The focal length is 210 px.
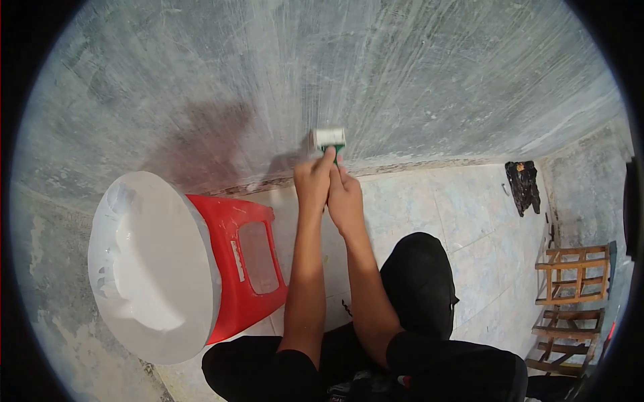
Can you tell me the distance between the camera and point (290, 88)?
0.277 meters

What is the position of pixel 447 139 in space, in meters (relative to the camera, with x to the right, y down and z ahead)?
(0.397, -0.227, 0.558)

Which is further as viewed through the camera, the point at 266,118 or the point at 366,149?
the point at 366,149

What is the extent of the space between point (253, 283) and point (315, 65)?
66.5 cm

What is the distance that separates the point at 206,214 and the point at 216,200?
4.8 cm

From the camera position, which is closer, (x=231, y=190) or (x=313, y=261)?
(x=313, y=261)

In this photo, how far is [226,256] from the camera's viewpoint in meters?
0.254

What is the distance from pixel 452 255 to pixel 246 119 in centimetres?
93.3

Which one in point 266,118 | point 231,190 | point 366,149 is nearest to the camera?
point 266,118

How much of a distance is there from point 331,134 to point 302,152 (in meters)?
0.143

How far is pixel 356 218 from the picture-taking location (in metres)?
0.347

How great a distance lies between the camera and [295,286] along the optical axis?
1.152 feet

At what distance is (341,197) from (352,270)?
136 millimetres

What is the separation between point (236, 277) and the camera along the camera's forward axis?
265 millimetres

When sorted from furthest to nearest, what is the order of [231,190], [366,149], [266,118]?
[231,190]
[366,149]
[266,118]

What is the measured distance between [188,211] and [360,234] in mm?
263

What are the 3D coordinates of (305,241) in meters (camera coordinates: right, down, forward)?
(-0.034, 0.058, 0.355)

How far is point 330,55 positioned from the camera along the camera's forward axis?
223mm

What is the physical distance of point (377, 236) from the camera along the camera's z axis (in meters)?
0.765

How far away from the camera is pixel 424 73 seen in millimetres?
268

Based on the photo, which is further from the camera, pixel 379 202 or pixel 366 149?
pixel 379 202

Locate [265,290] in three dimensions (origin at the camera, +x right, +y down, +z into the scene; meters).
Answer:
(-0.214, 0.289, 0.672)

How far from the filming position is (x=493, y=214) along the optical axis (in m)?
0.888
